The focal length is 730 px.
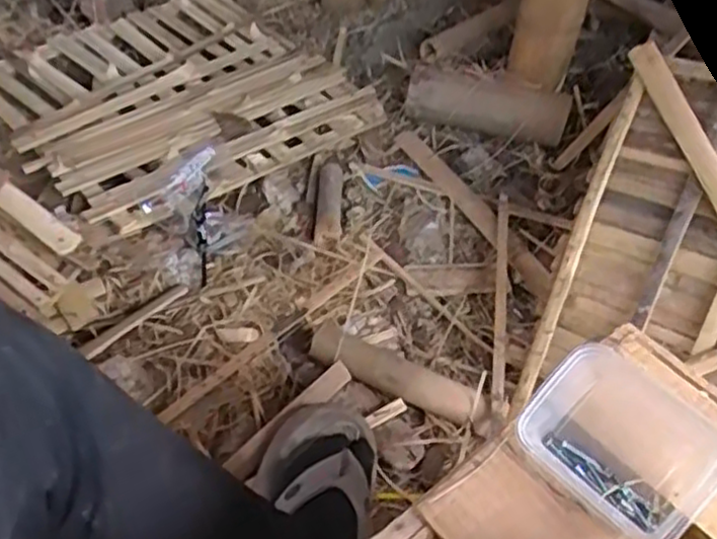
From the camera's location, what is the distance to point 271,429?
79.7cm

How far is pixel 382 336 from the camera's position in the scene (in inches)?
36.76

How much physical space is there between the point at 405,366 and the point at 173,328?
0.286 metres

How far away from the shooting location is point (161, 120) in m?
1.142

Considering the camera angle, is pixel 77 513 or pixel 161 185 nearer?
pixel 77 513

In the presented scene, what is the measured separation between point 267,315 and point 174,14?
2.553 feet

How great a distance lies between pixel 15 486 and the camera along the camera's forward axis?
0.341 meters

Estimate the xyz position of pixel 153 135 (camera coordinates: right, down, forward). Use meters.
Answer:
(-0.309, -0.202, 1.099)

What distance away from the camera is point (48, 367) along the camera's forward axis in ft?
1.246

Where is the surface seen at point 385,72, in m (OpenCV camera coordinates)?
(0.048, -0.350, 1.295)

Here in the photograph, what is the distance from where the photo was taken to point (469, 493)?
1.429 ft

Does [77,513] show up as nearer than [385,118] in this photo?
Yes

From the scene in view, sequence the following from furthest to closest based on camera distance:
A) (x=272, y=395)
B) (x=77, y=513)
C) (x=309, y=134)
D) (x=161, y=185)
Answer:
(x=309, y=134) → (x=161, y=185) → (x=272, y=395) → (x=77, y=513)

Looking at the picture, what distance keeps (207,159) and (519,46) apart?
1.757 feet

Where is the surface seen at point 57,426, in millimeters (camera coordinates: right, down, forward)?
(-155, 80, 375)

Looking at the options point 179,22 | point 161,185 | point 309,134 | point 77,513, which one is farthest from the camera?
point 179,22

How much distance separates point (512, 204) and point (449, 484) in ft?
2.300

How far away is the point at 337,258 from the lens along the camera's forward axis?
101.9cm

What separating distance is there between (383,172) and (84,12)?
702 millimetres

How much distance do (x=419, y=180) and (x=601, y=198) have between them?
33.2cm

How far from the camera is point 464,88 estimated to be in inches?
46.40

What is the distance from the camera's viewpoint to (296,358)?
0.889m
